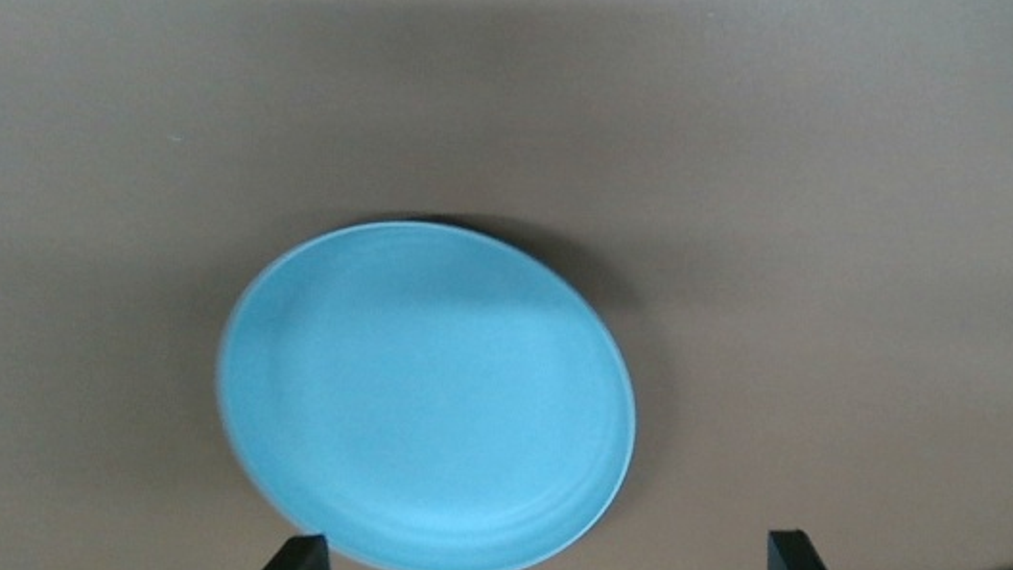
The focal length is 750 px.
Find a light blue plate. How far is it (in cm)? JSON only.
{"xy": [428, 403], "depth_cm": 37.9}
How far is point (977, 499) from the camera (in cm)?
38.1
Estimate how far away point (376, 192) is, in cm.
33.9
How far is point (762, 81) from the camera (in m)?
0.31
